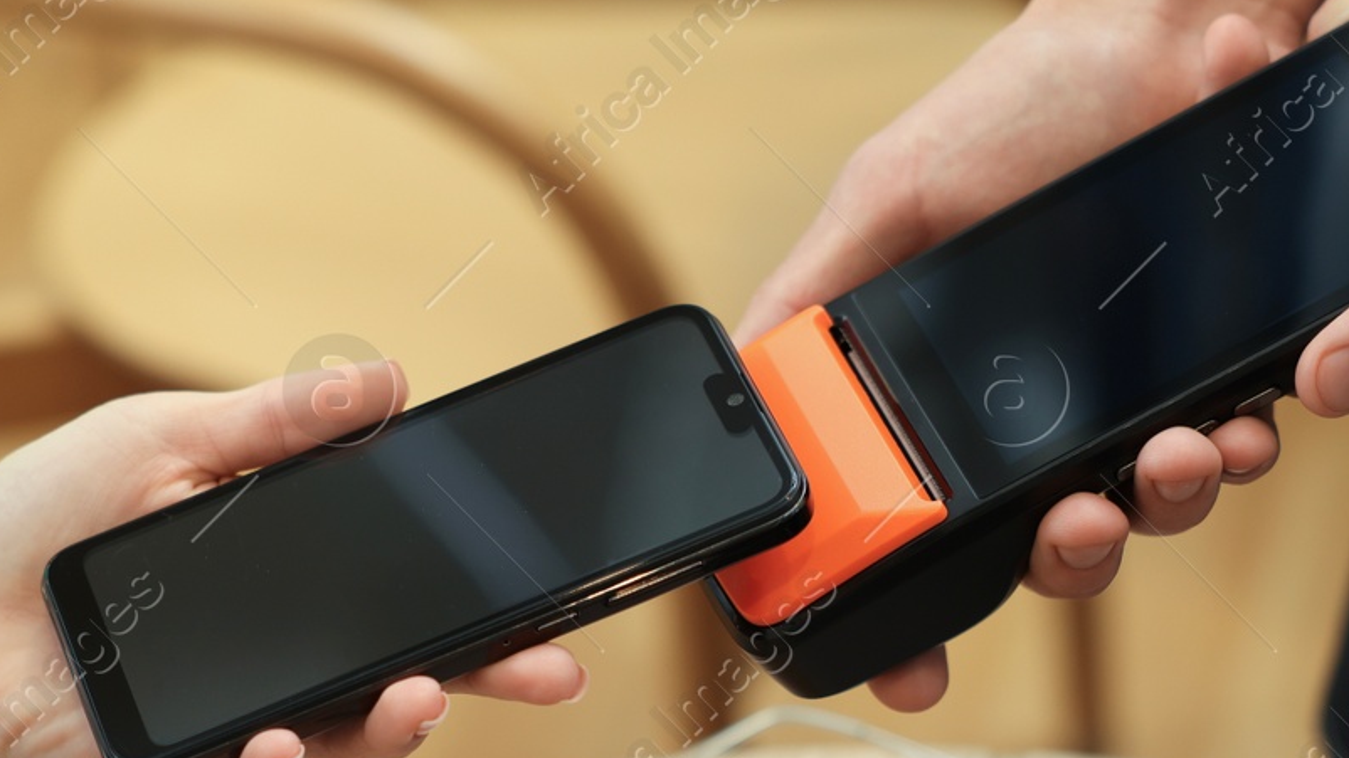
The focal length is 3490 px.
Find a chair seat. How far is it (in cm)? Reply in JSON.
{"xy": [454, 221], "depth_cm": 124.8}
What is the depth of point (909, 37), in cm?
137.3
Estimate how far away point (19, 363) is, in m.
1.209
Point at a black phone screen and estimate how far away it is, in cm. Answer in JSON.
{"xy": [419, 535], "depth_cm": 76.2}
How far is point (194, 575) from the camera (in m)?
0.761
